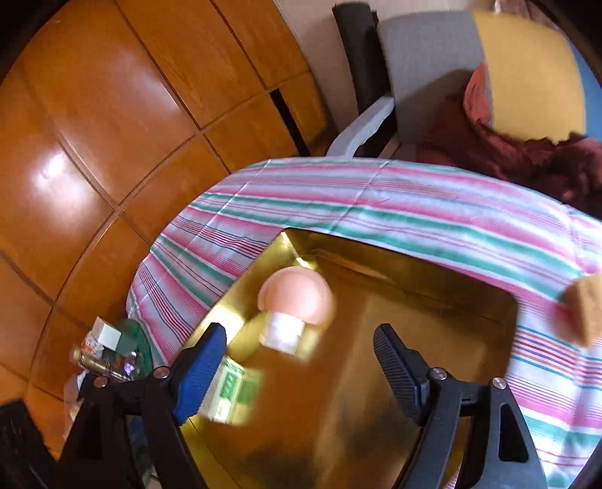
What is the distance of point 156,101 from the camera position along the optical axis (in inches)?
19.87

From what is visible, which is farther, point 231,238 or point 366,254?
point 231,238

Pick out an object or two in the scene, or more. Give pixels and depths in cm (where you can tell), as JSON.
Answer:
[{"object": "green box", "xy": [229, 391], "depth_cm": 21.1}, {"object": "gold tray", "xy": [351, 357], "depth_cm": 20.4}, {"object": "yellow sponge", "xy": [587, 308]}, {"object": "striped tablecloth", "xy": [376, 203], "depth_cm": 31.7}, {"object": "peach bottle", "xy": [295, 296], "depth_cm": 22.6}]

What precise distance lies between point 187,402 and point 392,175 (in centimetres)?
39.1

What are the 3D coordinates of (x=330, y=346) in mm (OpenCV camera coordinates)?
(31, 84, 220)

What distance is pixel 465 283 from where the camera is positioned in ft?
0.51

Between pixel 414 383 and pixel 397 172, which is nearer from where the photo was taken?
pixel 414 383

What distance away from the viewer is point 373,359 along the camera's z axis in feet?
0.64

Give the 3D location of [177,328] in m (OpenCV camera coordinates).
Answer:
(-0.201, 0.108, 0.331)

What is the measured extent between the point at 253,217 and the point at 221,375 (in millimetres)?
306

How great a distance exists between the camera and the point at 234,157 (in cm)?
81.1

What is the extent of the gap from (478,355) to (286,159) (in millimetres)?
567

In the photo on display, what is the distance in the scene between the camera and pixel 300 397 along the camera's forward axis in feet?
0.65

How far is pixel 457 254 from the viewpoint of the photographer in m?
0.21

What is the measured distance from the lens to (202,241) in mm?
471

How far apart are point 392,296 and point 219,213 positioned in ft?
1.45

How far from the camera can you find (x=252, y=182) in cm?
54.8

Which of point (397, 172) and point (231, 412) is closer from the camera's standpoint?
point (231, 412)
